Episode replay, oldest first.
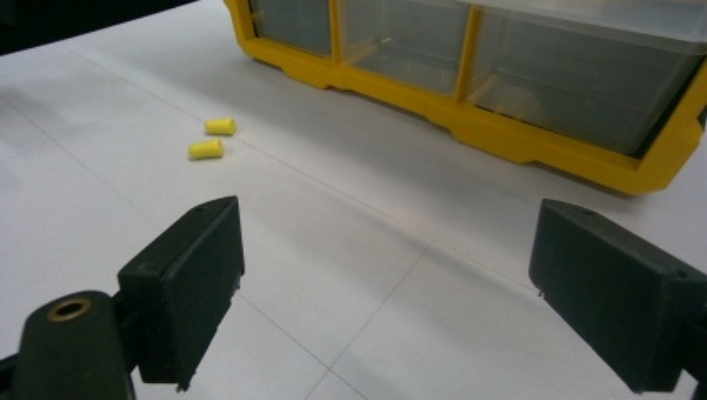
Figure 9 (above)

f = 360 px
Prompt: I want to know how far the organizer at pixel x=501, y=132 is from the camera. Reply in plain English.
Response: Close to 9.9 in.

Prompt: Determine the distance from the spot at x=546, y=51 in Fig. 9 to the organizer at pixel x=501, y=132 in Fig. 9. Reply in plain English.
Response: Roughly 2.2 in.

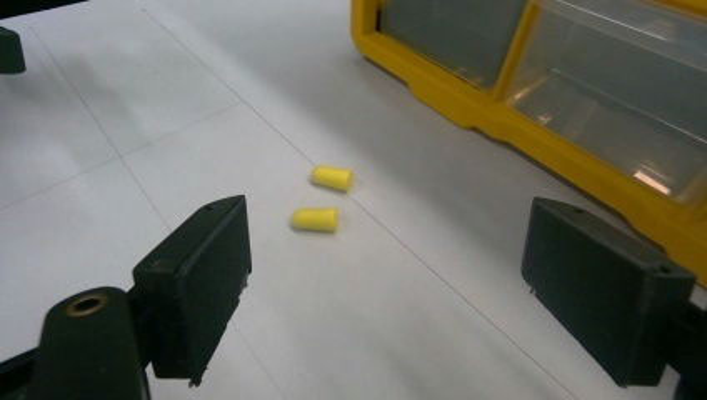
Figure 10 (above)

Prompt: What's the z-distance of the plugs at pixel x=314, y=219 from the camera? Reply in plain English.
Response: I'd say 7.7 in.

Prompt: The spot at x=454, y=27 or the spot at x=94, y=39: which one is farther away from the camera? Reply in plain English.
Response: The spot at x=94, y=39, it's more distant.

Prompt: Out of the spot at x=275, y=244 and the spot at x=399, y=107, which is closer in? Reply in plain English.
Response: The spot at x=275, y=244, it seems.

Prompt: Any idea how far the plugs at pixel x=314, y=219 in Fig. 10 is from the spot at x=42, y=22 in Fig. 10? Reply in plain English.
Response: Close to 13.6 in.

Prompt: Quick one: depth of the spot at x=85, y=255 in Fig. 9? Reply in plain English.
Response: That's 8.4 in.

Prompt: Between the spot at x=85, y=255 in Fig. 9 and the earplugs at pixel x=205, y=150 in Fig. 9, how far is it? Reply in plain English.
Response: Looks like 4.0 in.

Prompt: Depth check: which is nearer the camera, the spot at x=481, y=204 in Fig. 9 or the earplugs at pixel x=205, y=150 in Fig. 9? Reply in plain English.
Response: The closer one is the spot at x=481, y=204 in Fig. 9.

